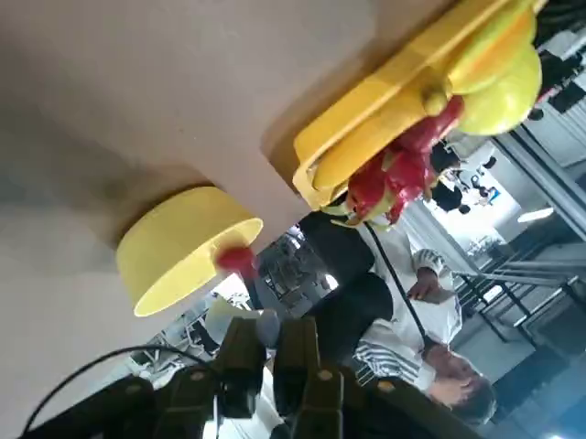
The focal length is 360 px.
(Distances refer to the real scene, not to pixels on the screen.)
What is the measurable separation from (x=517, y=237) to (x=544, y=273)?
2.603 ft

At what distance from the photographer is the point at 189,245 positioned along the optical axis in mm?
227

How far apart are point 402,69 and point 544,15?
0.35m

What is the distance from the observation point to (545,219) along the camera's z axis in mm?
5656

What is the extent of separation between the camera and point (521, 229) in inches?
233.77

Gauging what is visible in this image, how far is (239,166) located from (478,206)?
6580 mm

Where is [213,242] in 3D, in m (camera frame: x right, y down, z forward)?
(-0.074, 0.018, 0.319)

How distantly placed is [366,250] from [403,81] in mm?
1012

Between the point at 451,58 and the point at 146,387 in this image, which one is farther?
the point at 451,58

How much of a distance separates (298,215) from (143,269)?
1.381 ft

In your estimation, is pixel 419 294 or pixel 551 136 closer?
pixel 419 294

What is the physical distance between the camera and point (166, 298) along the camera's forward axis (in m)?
0.30

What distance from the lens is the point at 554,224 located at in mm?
5620

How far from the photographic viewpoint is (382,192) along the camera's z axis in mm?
401

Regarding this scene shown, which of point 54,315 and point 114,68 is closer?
point 114,68

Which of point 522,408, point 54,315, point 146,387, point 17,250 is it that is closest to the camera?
point 146,387

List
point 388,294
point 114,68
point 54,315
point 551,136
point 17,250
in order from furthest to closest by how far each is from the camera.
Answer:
point 551,136
point 388,294
point 54,315
point 17,250
point 114,68

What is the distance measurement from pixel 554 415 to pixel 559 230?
3330mm

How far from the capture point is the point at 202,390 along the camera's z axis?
9.5 cm

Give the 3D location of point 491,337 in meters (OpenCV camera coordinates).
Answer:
(3.282, 1.914, 5.904)

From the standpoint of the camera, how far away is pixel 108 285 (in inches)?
12.33

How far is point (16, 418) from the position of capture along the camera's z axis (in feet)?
1.61

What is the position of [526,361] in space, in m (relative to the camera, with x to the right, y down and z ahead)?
(3.248, 1.949, 4.933)
